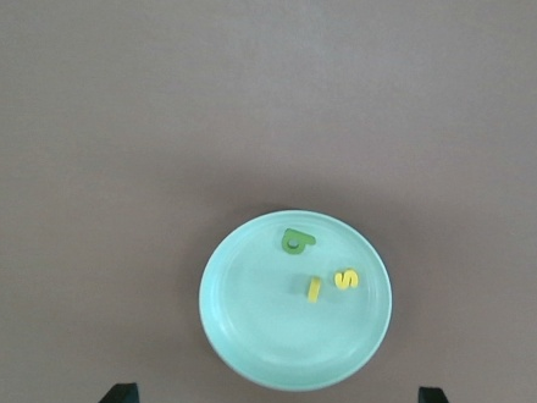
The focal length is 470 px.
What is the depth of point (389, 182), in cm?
47.8
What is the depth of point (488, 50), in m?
0.449
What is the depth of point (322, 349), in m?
0.516
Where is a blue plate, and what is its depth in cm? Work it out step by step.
Position in the image: (288, 341)
Opposite edges: (200, 300), (391, 300)
Apparent span = 391 - 200 = 191 px
Physical span ≈ 19.5 cm
Depth = focal length * physical span / apparent span = 470 * 19.5 / 191 = 48.0 cm
